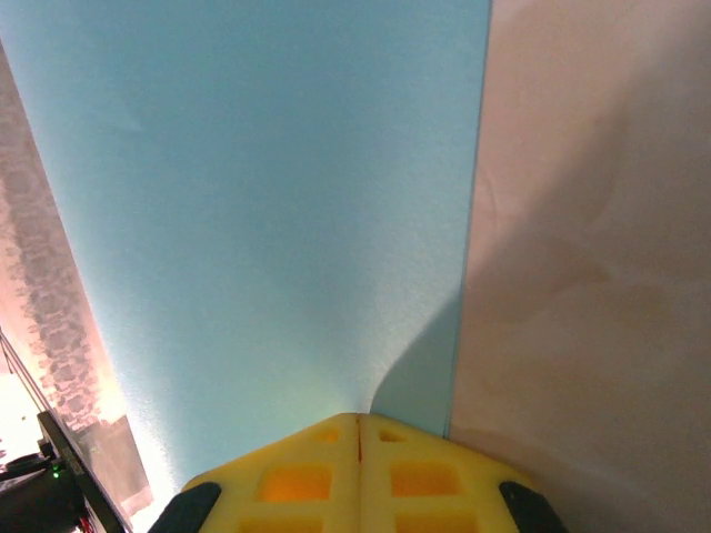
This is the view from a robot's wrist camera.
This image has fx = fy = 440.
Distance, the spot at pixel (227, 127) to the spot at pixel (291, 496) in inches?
2.9 inches
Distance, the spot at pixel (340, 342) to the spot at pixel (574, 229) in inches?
2.0 inches
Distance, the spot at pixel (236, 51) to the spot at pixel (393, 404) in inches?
3.0 inches
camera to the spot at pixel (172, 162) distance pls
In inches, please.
4.7 inches
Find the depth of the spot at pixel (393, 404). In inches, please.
3.3 inches
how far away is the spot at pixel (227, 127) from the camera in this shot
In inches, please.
3.7 inches
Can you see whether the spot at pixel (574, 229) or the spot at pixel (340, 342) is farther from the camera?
The spot at pixel (340, 342)
